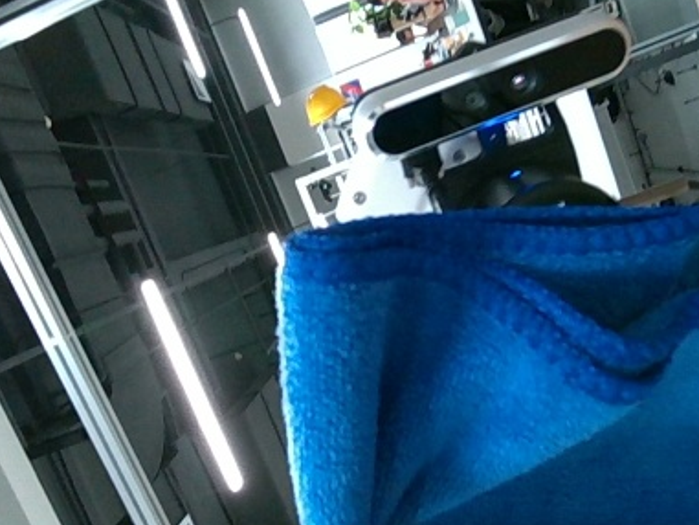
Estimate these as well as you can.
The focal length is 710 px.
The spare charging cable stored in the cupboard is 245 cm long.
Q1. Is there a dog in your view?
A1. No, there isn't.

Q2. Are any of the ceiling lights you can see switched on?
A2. Yes, they're on.

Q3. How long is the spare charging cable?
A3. 245 cm

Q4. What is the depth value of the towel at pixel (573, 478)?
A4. The towel at pixel (573, 478) sits about 143 millimetres away.

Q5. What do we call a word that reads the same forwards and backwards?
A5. It's called a palindrome.

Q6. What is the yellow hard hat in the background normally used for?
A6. Protecting someone's head.

